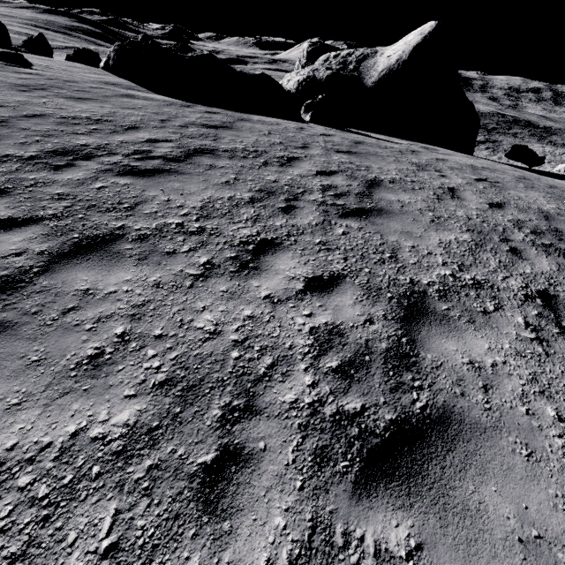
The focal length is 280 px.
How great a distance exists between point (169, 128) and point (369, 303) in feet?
24.3

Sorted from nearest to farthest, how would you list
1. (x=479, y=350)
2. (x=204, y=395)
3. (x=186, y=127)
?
(x=204, y=395) → (x=479, y=350) → (x=186, y=127)

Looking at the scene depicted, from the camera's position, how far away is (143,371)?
7.89 ft

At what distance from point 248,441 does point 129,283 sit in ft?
7.03

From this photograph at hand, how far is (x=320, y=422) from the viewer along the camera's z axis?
7.48 feet

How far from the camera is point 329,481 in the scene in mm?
1980

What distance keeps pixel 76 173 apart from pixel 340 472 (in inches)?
235

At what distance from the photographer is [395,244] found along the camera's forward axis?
4.62 meters

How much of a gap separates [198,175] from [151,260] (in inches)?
112

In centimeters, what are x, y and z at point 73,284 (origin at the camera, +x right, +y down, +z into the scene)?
(-224, 2, 303)

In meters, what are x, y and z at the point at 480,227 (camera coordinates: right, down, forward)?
(3.95, -1.10, 5.64)

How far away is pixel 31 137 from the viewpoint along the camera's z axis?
5848 millimetres

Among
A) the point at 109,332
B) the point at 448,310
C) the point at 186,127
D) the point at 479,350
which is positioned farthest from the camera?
the point at 186,127

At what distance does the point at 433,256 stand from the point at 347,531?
3.93 m

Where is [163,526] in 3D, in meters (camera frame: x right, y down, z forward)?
(-0.71, 1.46, 1.69)

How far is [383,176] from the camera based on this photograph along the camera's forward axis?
7215 millimetres

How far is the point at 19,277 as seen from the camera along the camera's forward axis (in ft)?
9.86

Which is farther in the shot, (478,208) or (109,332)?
(478,208)

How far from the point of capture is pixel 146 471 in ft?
6.18

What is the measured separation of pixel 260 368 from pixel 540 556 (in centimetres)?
223

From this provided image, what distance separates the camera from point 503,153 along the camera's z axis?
4062 cm

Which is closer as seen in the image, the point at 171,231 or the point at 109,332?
the point at 109,332

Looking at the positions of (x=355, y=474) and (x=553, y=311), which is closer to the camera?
(x=355, y=474)
